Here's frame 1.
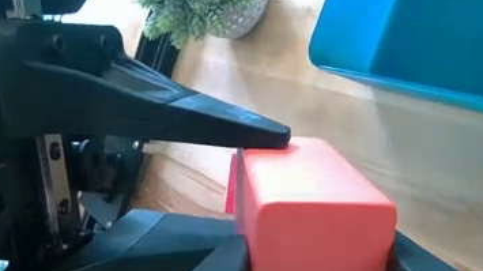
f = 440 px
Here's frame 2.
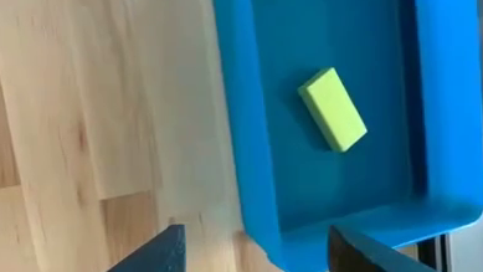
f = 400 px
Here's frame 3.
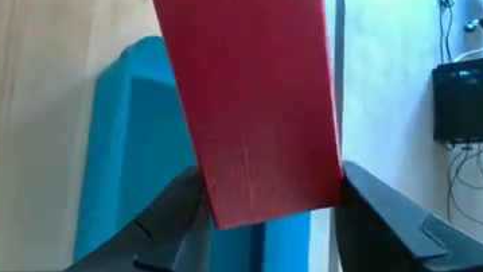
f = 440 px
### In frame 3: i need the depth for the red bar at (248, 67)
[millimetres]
I'd estimate 85 mm.

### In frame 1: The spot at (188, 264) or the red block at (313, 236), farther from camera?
It would be the spot at (188, 264).

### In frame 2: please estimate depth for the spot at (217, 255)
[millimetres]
Looks like 297 mm.

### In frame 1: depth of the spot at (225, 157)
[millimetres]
467 mm.

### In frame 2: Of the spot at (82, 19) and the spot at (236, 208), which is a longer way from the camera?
the spot at (236, 208)

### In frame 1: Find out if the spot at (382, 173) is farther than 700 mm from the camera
No.

